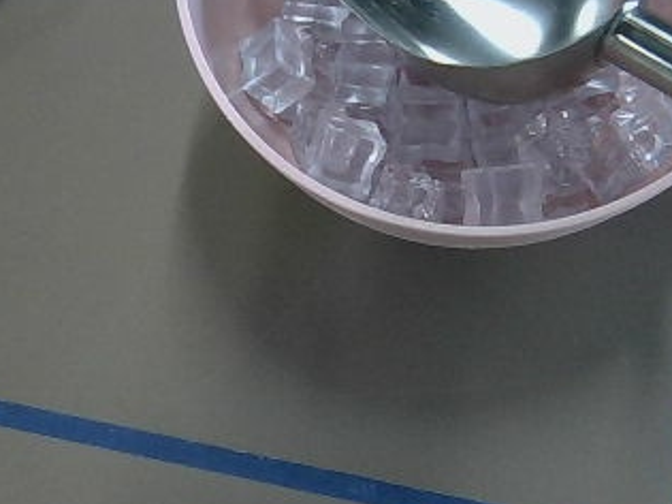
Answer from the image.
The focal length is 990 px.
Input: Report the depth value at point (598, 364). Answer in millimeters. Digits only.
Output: 374
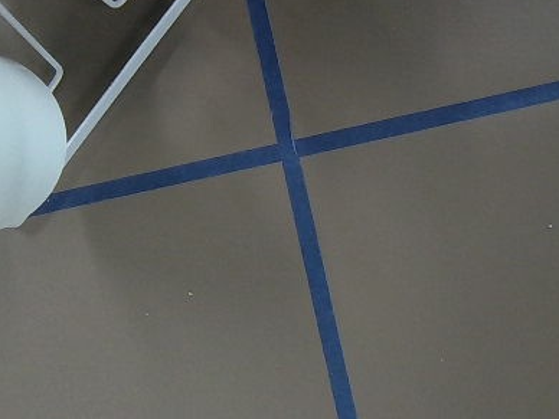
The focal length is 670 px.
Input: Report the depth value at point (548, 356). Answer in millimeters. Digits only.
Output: 352
